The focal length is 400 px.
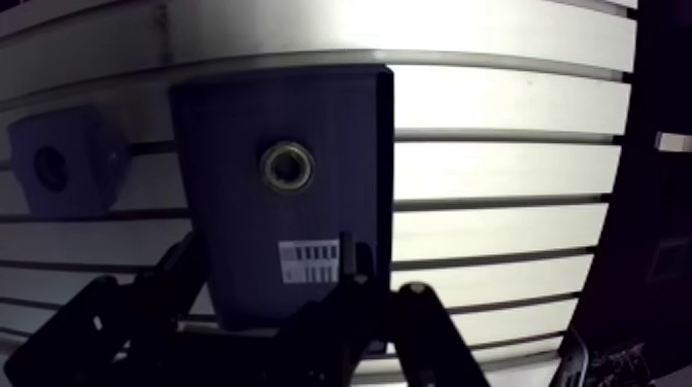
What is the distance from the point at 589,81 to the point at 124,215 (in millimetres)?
358

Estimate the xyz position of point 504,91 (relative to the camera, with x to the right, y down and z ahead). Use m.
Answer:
(0.106, -0.074, 0.234)

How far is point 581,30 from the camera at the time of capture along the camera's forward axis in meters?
0.215

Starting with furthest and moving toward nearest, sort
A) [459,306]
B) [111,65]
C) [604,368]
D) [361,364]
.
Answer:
[604,368] > [361,364] > [459,306] > [111,65]

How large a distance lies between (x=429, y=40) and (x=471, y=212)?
12.4cm

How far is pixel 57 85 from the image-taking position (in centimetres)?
22.1

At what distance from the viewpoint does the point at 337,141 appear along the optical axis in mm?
241

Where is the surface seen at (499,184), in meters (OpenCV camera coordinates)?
(0.112, -0.014, 0.263)

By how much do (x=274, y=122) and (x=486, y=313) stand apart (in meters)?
0.235

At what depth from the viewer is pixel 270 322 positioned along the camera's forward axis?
0.992 feet

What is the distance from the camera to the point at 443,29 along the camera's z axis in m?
0.217

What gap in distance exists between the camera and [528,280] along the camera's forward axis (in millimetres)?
303

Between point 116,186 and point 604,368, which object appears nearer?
point 116,186

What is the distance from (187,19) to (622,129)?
0.318m

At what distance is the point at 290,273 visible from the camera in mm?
282

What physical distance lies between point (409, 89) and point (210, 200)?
0.485 feet

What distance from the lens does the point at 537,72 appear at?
0.751 feet

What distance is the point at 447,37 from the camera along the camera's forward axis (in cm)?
22.0

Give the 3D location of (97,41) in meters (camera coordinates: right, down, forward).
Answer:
(-0.162, -0.108, 0.209)

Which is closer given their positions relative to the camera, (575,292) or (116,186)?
(116,186)

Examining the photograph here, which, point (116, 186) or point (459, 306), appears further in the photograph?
point (459, 306)

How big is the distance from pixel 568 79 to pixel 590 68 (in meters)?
0.027

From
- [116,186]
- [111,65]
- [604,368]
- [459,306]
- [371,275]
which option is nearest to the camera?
[371,275]
